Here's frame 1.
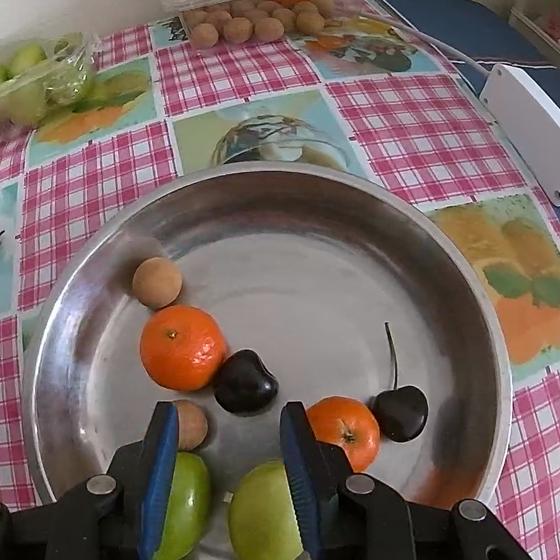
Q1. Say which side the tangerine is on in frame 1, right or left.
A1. left

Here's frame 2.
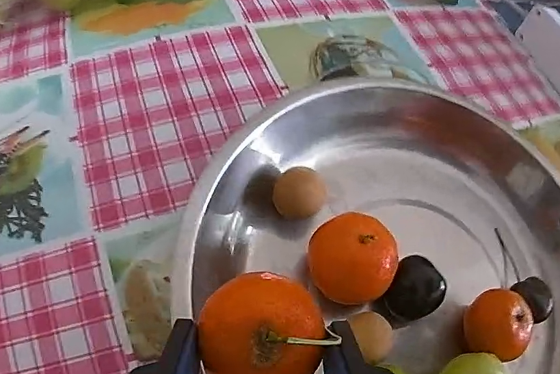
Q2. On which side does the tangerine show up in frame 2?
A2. right

